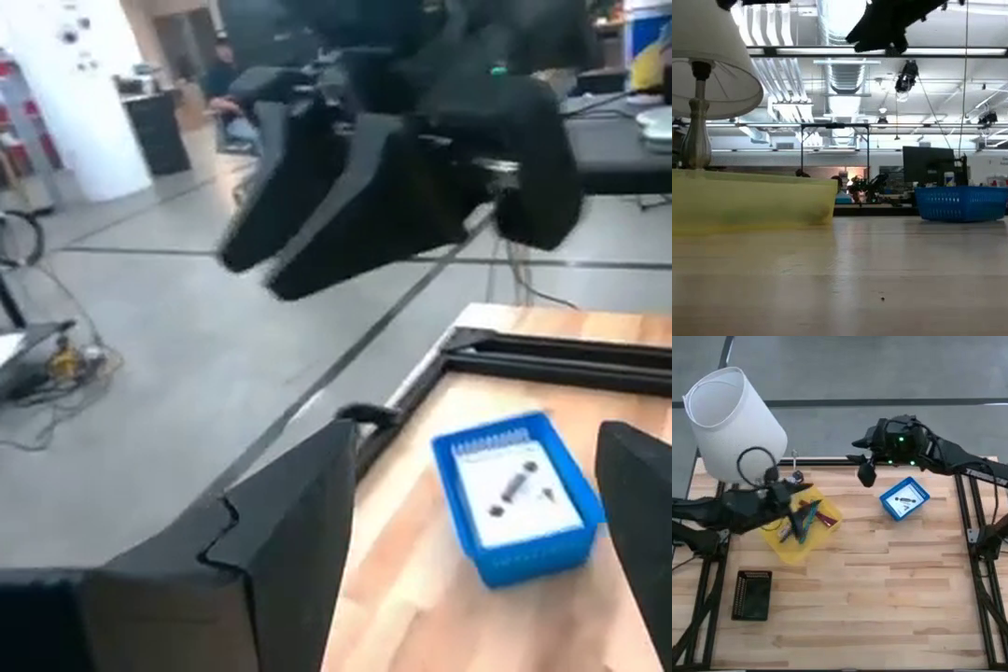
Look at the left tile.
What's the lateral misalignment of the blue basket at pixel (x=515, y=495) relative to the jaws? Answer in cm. 6.9 cm right.
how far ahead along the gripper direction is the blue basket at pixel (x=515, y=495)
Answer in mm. 350 mm.
